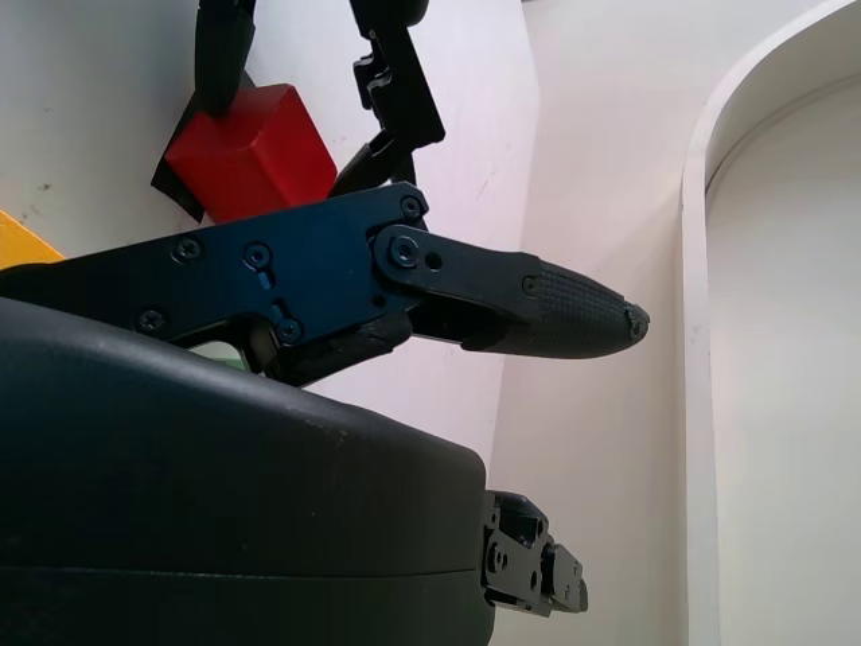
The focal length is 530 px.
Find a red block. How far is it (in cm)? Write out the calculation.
Location: (258, 160)
Endpoints: (191, 191), (314, 127)
Apparent span = sqrt((314 - 191)^2 + (191 - 127)^2) = 139 px
True span ≈ 6.1 cm
Depth = focal length * true span / apparent span = 530 * 6.1 / 139 = 23.3 cm
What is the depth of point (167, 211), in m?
0.227
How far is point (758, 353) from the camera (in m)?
0.588
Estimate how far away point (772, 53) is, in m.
0.570
